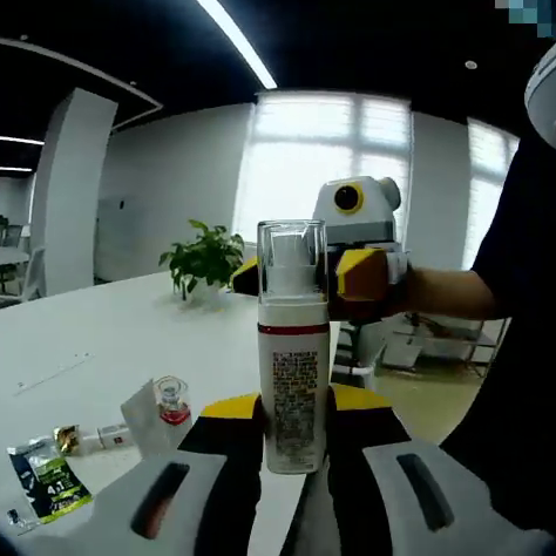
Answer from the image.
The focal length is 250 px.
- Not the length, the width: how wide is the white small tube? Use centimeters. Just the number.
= 2.7
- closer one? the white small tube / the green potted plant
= white small tube
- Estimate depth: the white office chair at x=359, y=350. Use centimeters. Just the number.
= 120.2
